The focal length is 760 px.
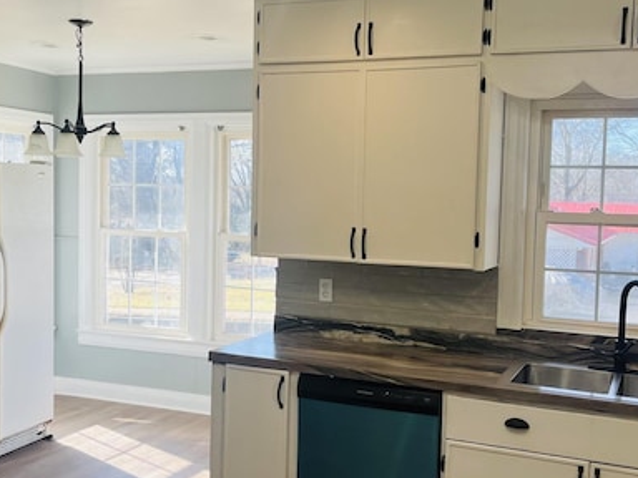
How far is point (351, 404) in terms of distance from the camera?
9.58ft

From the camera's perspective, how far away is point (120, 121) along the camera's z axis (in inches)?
218

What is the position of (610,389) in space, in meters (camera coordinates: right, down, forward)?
(1.09, 0.56, 2.82)

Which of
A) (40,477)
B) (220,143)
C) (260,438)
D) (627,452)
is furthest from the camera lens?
(220,143)

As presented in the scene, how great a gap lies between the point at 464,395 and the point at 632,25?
1501mm

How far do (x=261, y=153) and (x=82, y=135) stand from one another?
124cm

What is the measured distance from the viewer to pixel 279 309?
3.70 metres

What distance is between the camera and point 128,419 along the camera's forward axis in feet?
17.0

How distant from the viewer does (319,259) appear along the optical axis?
337cm

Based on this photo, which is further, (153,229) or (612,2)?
(153,229)

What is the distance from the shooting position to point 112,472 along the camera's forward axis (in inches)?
166

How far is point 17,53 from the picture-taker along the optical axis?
504 centimetres

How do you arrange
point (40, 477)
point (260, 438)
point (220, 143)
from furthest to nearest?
point (220, 143) → point (40, 477) → point (260, 438)

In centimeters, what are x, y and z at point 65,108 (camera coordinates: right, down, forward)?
(-190, -98, 577)

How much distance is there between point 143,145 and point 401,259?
9.80 feet

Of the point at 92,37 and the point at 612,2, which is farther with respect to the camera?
the point at 92,37

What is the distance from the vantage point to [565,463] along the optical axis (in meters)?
2.62

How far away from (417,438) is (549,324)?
33.5 inches

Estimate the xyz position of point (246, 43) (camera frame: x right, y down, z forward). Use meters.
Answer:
(-0.43, -1.16, 4.52)

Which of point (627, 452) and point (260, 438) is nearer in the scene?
point (627, 452)

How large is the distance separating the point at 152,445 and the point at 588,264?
2.83m

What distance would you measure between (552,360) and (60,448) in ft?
9.80

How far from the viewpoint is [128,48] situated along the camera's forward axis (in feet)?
15.7
